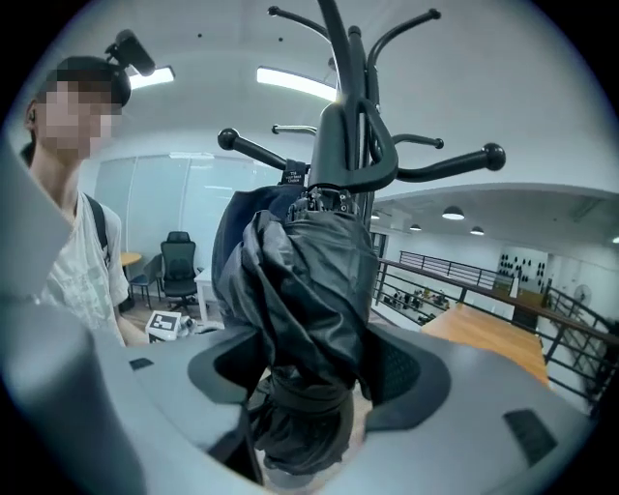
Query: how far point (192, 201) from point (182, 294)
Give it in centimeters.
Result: ~142.5 cm
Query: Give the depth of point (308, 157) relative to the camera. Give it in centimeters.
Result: ~242.5 cm
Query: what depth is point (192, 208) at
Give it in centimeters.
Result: ~187.4 cm
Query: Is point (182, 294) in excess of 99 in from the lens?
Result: Nope
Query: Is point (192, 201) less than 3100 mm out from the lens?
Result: Yep
